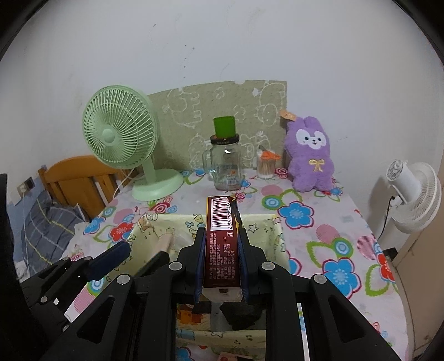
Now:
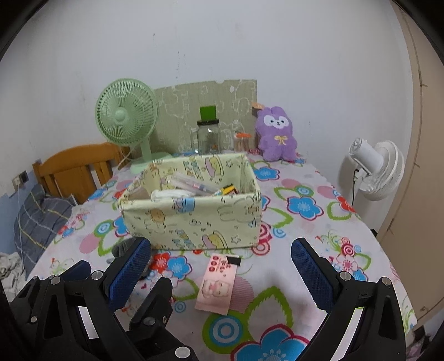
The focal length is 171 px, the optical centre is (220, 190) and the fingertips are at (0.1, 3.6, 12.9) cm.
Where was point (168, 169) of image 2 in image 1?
[166, 228]
